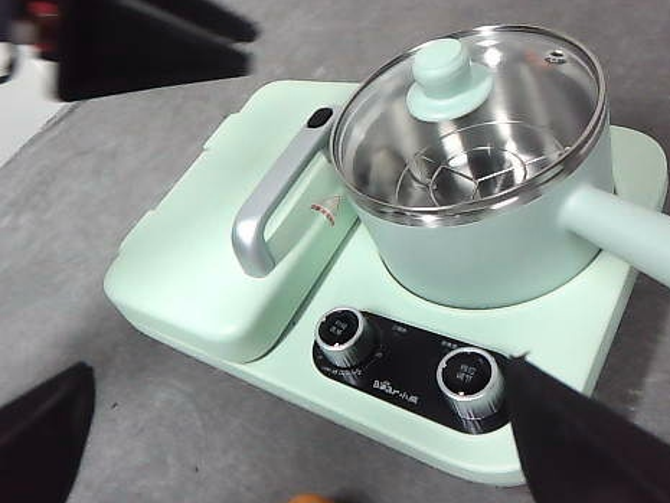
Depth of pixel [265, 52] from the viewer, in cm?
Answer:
It's about 82.0 cm away.
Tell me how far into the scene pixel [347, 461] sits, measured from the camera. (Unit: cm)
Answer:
Pixel [347, 461] sits about 42.7 cm away.
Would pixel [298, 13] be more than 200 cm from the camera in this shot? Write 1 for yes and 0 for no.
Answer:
0
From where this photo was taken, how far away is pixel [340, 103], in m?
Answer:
0.525 m.
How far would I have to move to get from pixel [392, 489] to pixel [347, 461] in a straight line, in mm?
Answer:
Estimated: 35 mm.
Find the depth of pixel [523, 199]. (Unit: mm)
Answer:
Somewhere near 332 mm.
